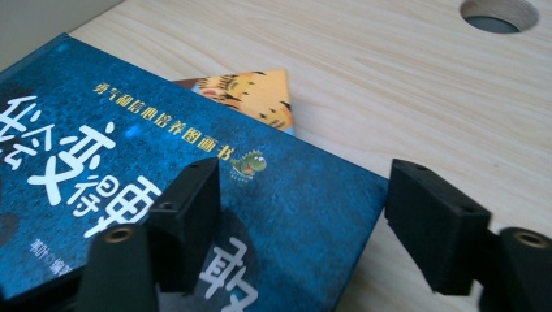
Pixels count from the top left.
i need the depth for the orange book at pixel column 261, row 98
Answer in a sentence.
Seen from the camera, the orange book at pixel column 261, row 98 lies at a depth of 14.7 cm.

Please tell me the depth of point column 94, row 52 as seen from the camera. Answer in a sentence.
Relative to the camera, point column 94, row 52 sits at a depth of 15.7 cm.

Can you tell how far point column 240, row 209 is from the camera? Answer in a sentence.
In camera coordinates, point column 240, row 209 has a depth of 9.5 cm.

